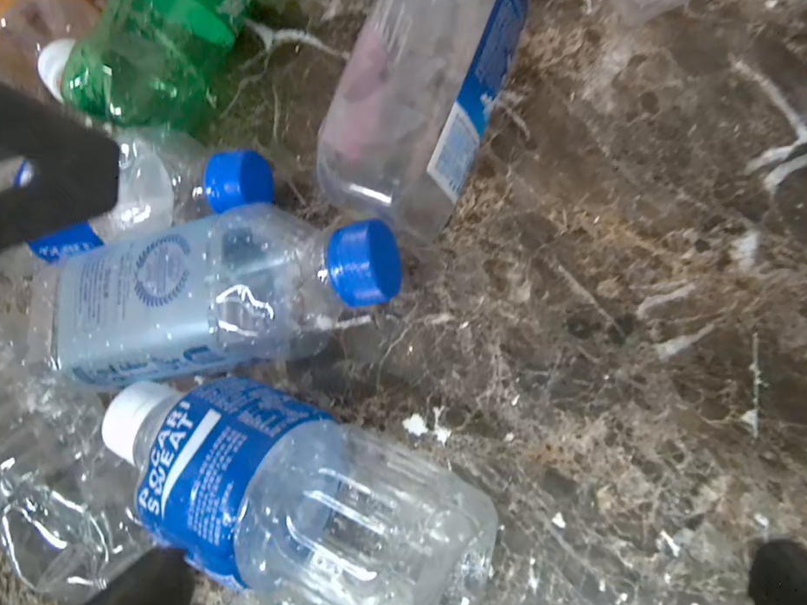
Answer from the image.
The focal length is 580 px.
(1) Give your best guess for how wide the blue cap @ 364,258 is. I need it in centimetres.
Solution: roughly 2.9 cm
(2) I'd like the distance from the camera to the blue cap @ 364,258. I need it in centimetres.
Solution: roughly 22.1 cm
